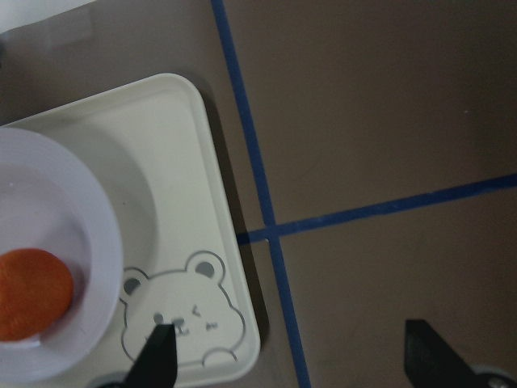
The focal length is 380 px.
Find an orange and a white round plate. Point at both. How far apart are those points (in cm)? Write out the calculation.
Orange: pixel (36, 283), depth ≈ 29.7 cm
White round plate: pixel (56, 210), depth ≈ 34.6 cm
Offset across the image ≈ 5.6 cm
Depth offset = 34.6 - 29.7 = 4.9 cm
Distance = √(offset across the image² + depth offset²) = √(5.6² + 4.9²) = 7.4 cm
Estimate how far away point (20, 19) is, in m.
0.347
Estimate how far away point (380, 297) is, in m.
0.303
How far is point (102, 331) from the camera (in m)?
0.314
